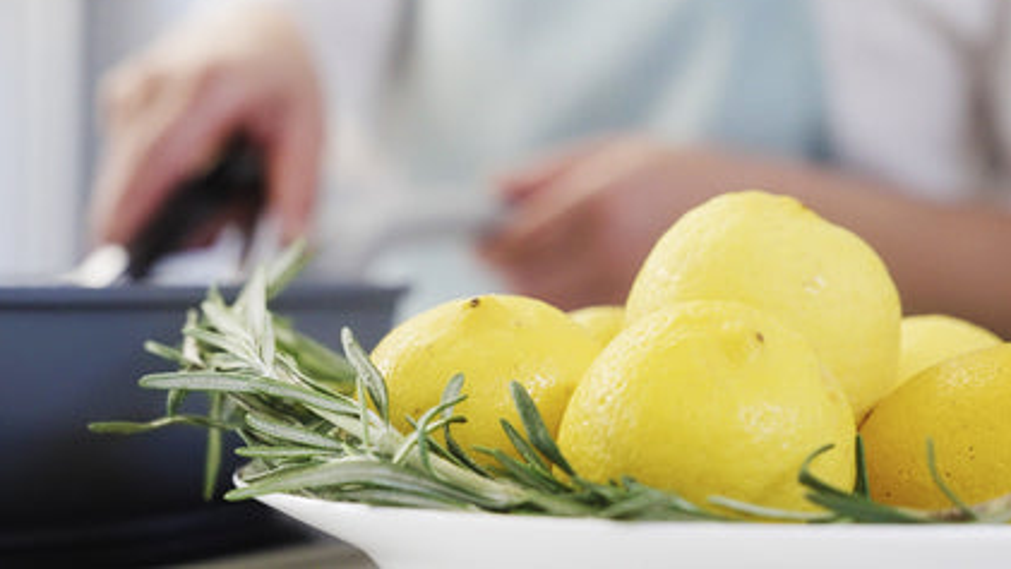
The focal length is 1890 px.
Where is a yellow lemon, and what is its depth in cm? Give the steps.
Position in the image: (709, 409)
Edges: (572, 397), (853, 418)
Apparent size = sqrt((853 - 572)^2 + (418 - 397)^2) = 282 px
Actual size: about 6.3 cm
Depth = focal length * actual size / apparent size = 1890 * 6.3 / 282 = 42.2 cm
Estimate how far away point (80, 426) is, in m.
0.61
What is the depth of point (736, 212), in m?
0.47
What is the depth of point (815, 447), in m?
0.42
